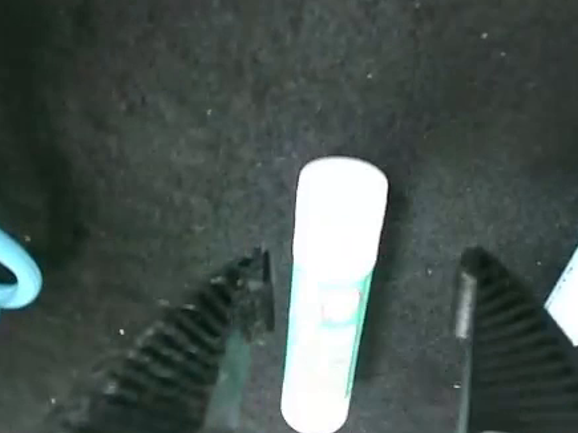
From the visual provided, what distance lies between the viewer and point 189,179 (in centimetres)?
14.7

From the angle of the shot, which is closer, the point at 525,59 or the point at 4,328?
the point at 525,59

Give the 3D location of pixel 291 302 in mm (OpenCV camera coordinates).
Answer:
(1, 21, 151)

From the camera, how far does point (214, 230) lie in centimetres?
15.4

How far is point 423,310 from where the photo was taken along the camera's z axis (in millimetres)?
160

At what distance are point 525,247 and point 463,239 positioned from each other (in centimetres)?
1.6

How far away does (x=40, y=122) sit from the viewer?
0.472 ft

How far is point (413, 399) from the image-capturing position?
0.179 metres

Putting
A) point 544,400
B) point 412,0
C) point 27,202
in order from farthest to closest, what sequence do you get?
point 27,202
point 412,0
point 544,400

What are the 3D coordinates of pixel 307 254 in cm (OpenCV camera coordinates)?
(0.4, 0.8, 13.4)

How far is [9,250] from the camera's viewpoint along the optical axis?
5.84 inches

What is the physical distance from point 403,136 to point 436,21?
0.086ft

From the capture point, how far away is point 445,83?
125 millimetres

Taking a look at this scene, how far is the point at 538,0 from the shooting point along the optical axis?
113 millimetres

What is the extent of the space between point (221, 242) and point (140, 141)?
3.2 cm

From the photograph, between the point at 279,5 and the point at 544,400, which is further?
the point at 279,5

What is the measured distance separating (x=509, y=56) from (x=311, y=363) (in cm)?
8.8

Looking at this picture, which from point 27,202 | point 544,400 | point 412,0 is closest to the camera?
point 544,400

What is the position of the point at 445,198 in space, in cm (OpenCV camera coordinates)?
(3.7, -0.4, 14.0)

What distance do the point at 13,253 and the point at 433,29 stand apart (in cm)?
10.9

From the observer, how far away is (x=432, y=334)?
16.4 cm

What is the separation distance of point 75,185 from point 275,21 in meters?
0.066

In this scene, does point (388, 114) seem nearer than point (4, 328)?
Yes
